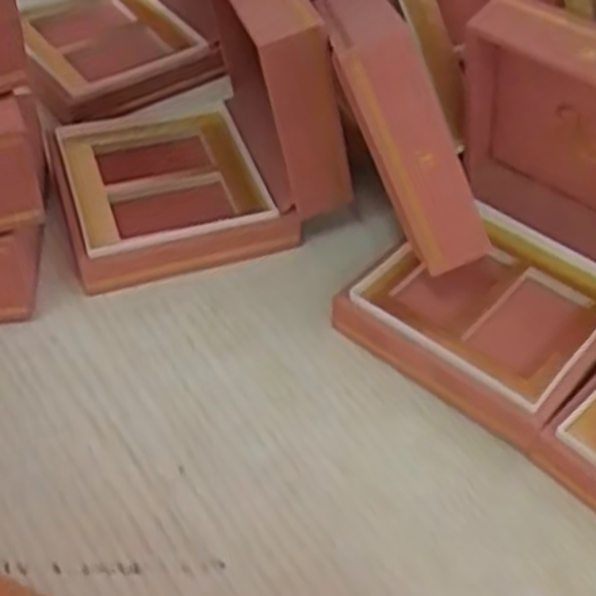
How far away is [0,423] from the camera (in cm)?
31.4

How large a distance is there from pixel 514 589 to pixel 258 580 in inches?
3.11

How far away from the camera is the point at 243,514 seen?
290mm

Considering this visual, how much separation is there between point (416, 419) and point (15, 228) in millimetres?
153

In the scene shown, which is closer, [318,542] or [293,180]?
[318,542]

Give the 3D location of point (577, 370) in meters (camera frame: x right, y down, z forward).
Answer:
(0.098, 0.026, 0.306)

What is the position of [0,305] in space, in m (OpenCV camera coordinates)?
(-0.109, 0.002, 0.333)

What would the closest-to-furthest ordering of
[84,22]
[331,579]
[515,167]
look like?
[331,579]
[515,167]
[84,22]

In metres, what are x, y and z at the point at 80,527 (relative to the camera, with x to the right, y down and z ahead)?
(-0.068, 0.071, 0.286)

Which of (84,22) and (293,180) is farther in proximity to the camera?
(84,22)

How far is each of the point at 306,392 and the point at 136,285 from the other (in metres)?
0.08

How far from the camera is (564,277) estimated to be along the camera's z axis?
33.7 cm

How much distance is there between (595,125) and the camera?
12.25 inches

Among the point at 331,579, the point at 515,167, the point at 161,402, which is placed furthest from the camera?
the point at 515,167

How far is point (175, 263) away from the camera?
35.3 centimetres

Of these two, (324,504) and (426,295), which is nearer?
(324,504)

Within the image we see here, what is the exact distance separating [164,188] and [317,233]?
69 millimetres

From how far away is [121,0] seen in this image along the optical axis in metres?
0.48

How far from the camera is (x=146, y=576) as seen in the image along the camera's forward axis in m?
0.28

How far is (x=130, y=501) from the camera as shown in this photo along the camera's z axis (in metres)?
0.29

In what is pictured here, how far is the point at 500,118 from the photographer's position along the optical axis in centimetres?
34.7

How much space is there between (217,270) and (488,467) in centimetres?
13.4

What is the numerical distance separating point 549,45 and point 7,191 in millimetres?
192
